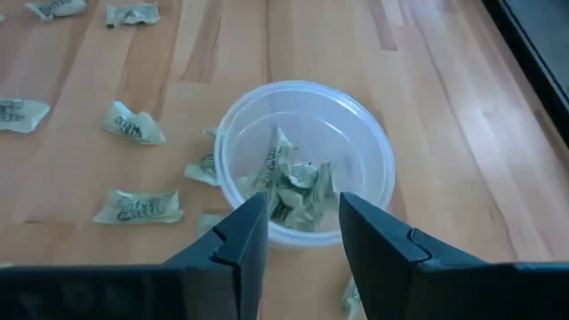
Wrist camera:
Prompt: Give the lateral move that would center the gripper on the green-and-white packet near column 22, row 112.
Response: left 8.8 inches

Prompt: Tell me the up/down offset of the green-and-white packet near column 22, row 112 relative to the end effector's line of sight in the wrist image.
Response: up 0.4 inches

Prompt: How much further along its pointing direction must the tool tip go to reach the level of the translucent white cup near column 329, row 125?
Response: 4.3 inches

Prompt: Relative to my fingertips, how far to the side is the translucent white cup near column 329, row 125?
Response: right 0.9 inches

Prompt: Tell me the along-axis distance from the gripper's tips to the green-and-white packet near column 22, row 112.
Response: 5.3 inches

